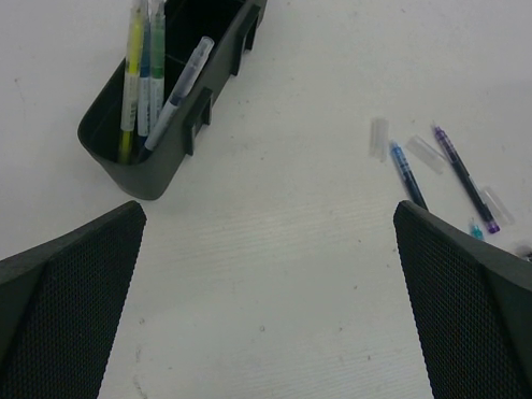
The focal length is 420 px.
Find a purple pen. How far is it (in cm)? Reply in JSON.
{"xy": [460, 170], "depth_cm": 41.2}
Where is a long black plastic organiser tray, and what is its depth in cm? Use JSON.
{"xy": [217, 1], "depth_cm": 32.4}
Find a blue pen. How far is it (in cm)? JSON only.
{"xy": [143, 100], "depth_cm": 30.1}
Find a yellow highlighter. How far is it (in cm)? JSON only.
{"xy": [138, 12], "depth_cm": 25.9}
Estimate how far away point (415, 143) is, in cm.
41.9
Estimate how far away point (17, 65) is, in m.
0.367
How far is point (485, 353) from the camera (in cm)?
8.6
